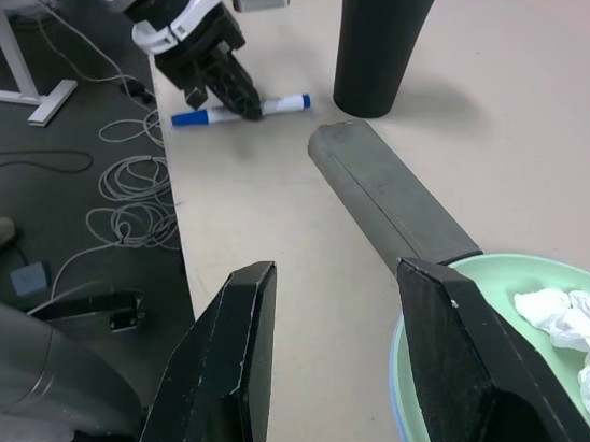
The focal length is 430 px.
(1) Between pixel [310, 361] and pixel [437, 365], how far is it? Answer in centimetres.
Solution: 15.4 cm
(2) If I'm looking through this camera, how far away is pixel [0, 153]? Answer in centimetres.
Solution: 117.9 cm
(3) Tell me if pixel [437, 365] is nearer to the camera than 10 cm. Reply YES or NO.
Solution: YES
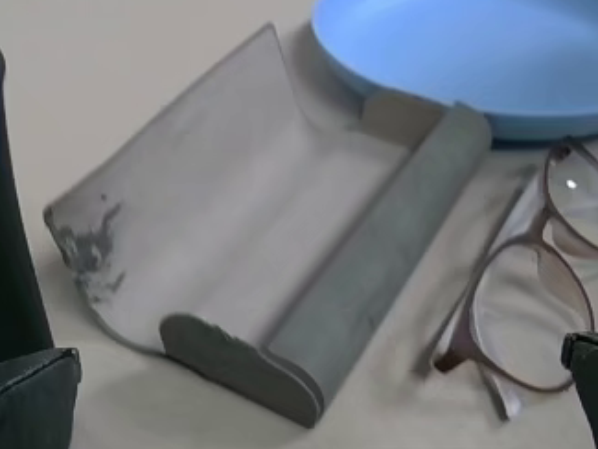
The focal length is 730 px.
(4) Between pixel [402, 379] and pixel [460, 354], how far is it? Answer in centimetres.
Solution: 1.9 cm
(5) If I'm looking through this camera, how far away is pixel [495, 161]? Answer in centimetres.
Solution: 30.4 cm
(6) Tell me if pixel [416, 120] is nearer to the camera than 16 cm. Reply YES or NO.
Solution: NO
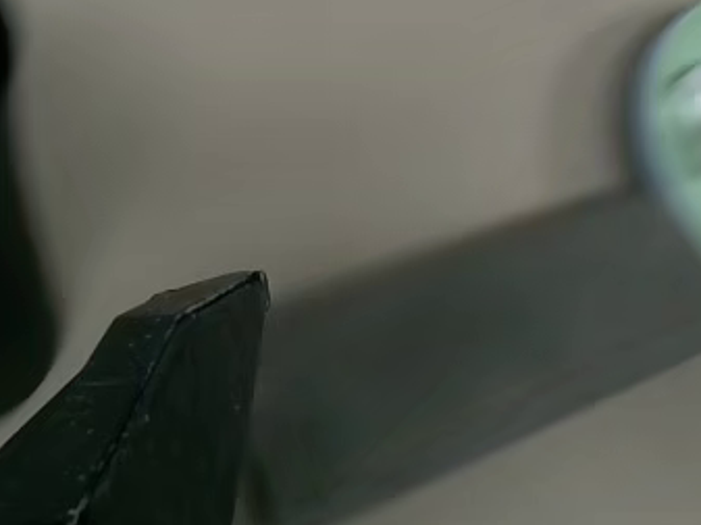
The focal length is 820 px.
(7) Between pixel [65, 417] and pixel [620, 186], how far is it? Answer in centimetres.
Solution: 25.3 cm
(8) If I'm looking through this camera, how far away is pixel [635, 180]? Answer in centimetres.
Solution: 29.1 cm
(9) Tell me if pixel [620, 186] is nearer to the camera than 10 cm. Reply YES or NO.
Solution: NO
